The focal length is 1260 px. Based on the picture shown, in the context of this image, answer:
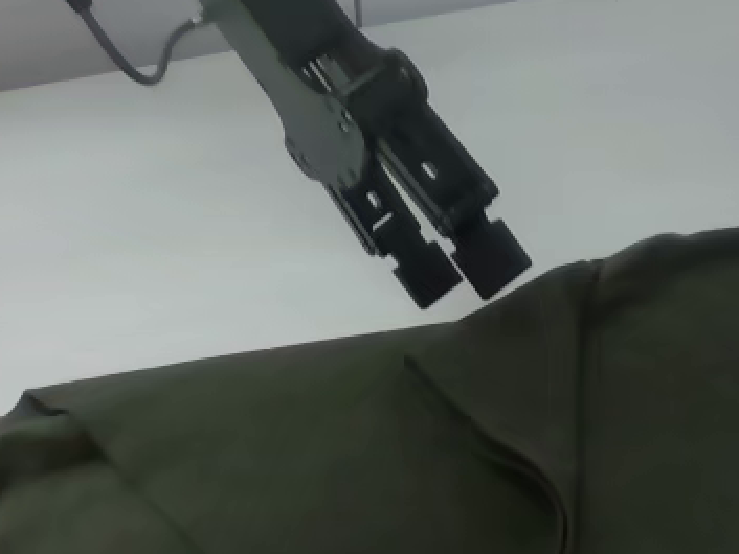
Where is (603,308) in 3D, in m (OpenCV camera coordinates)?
(0.091, 0.012, 0.492)

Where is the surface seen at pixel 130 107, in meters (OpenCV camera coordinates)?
(-0.134, -0.096, 0.711)

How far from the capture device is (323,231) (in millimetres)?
575

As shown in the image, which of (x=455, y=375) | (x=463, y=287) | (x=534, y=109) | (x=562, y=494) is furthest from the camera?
(x=534, y=109)

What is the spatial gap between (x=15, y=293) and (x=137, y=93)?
0.22 m

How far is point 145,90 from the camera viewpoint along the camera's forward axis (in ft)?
2.40

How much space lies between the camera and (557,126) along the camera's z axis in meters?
0.65

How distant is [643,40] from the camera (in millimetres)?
741

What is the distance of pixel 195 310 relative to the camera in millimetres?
525

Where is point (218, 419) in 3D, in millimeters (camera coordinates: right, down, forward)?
(-53, 50, 448)

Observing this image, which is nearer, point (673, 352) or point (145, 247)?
point (673, 352)

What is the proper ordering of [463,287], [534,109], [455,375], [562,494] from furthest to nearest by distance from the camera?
[534,109] → [463,287] → [455,375] → [562,494]

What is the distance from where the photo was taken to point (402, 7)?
2.696 feet

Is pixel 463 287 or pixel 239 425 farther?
pixel 463 287

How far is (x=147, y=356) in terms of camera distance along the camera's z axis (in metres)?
0.50

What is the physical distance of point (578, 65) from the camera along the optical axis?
0.71m

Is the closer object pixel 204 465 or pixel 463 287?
pixel 204 465

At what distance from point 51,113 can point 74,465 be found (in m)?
0.32

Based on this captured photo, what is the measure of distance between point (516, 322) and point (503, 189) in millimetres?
129

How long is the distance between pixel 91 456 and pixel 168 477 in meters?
0.03

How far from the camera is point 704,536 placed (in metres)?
0.39

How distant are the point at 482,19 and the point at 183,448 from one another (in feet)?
1.43

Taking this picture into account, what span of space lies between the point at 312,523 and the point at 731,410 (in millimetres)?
150
